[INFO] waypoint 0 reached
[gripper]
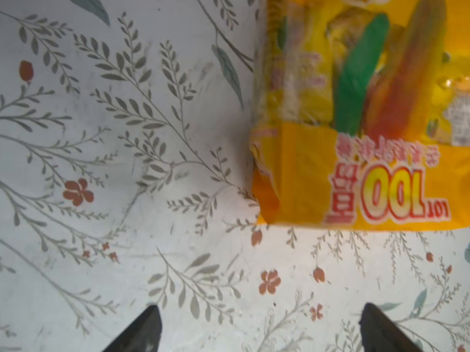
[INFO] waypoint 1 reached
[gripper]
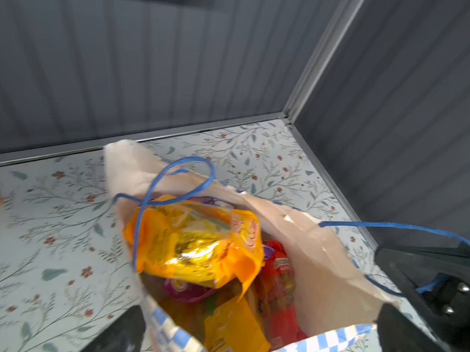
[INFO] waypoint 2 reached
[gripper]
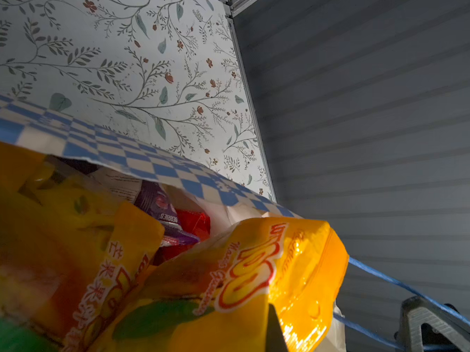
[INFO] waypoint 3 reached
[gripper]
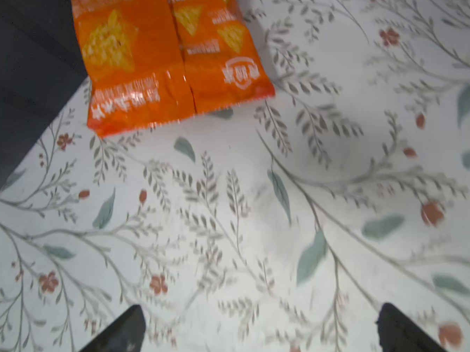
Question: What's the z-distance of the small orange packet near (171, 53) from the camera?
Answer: 16.4 cm

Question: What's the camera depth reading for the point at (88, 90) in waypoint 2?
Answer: 33.5 cm

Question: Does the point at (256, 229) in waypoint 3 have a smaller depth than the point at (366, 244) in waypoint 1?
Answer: yep

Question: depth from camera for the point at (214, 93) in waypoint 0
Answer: 15.6 cm

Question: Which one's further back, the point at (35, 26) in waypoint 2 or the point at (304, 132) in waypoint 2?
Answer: the point at (304, 132) in waypoint 2

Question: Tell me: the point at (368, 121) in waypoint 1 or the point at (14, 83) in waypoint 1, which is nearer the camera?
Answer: the point at (14, 83) in waypoint 1

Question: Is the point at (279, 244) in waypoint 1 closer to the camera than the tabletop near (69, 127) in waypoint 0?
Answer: nope

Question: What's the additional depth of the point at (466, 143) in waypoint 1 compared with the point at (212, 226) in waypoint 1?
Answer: 17.9 cm

